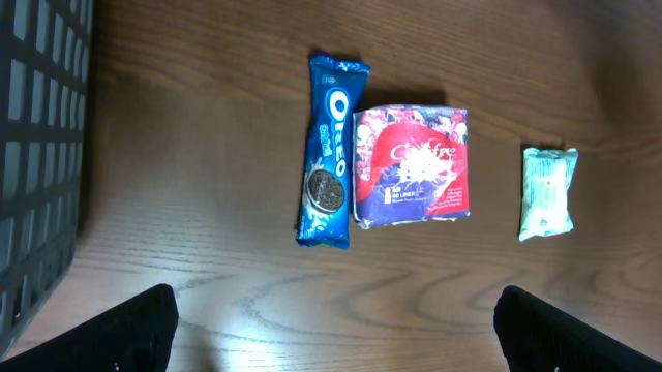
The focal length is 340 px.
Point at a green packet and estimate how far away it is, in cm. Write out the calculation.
Position in the image: (550, 164)
Opposite edges: (546, 236), (551, 150)
Apparent size = √((551 - 546)² + (236 - 150)²) = 86 px
Real size ≈ 12.2 cm
Depth = focal length × real size / apparent size = 340 × 12.2 / 86 = 48.2 cm
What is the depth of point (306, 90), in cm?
35.6
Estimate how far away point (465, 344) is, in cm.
46.5
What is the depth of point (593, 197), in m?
0.522
